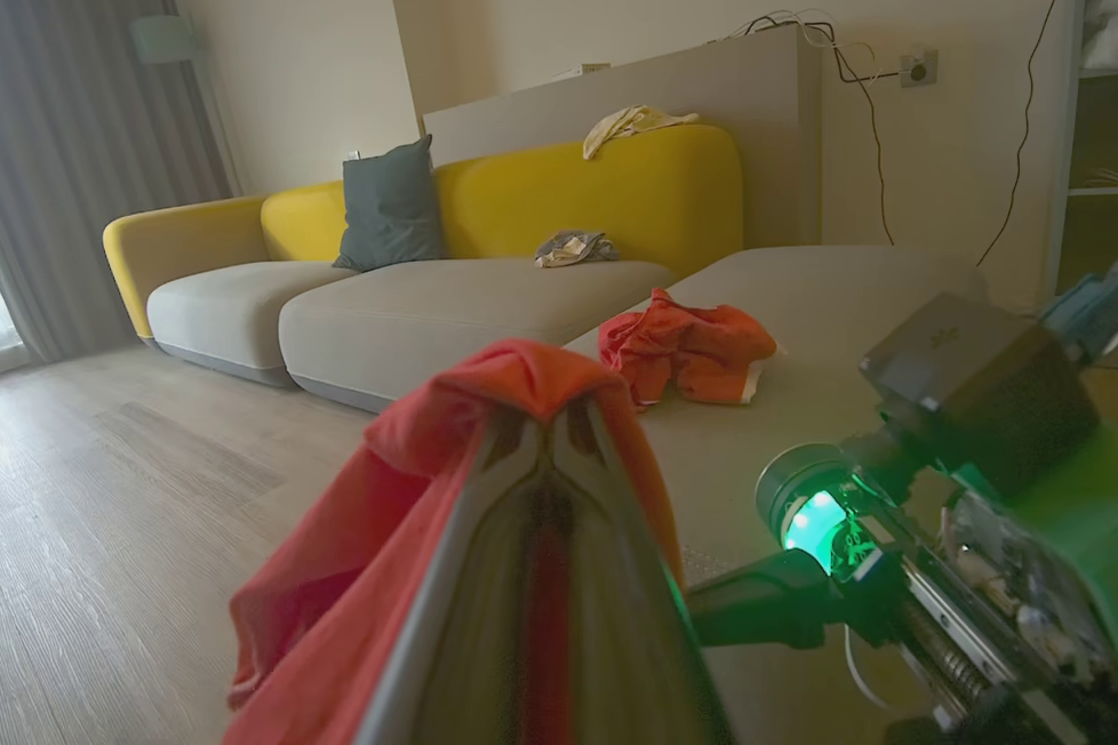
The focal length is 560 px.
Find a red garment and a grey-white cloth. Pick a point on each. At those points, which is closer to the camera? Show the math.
Red garment: at (700, 343), depth ≈ 60.5 cm
Grey-white cloth: at (579, 246), depth ≈ 139.7 cm
Comparison: 60.5 < 139.7
Answer: red garment
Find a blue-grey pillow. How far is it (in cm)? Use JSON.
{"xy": [390, 194], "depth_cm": 189.9}
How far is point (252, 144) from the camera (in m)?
3.130
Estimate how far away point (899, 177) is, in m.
1.560
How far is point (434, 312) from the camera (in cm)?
125.1
